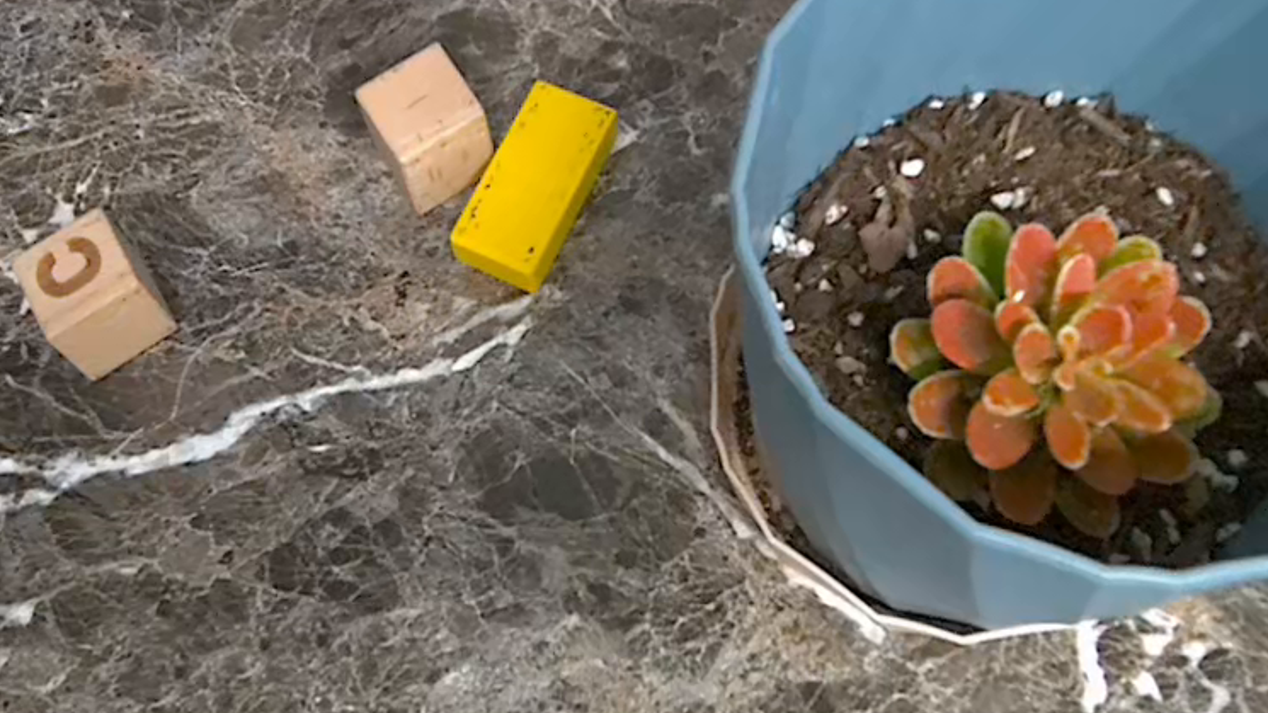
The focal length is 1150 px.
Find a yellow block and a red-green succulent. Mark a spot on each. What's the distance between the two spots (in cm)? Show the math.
Yellow block: at (543, 174), depth ≈ 34.7 cm
Red-green succulent: at (1044, 351), depth ≈ 22.8 cm
Offset in the image plane ≈ 11.8 cm
Depth offset = 34.7 - 22.8 = 11.9 cm
Total distance = √(offset in the image plane² + depth offset²) = √(11.8² + 11.9²) = 16.8 cm
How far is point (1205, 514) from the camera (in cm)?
24.0
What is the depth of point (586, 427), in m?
0.332
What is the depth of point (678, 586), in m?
0.314
